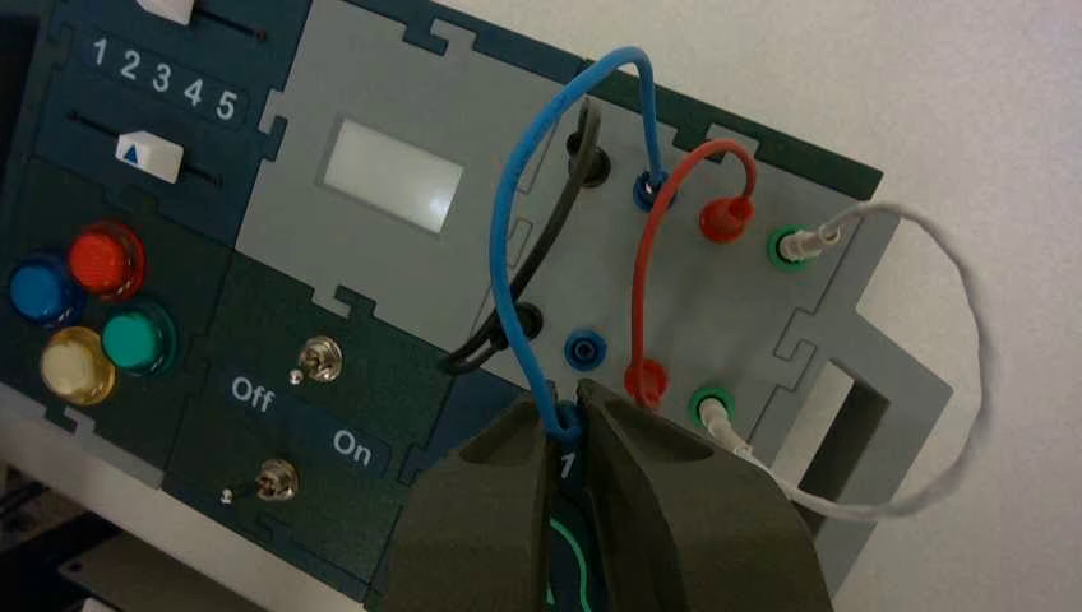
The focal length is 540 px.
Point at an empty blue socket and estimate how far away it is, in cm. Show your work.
Position in the image: (585, 348)
Opposite edges: (570, 335), (599, 365)
Size in the image = √((599 - 570)² + (365 - 335)²) = 42 px
True size ≈ 1.4 cm
Distance from the camera = focal length · true size / size in the image = 540 · 1.4 / 42 = 18.0 cm
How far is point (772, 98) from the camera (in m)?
0.245
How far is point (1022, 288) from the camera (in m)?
0.235
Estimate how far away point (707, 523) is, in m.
0.071
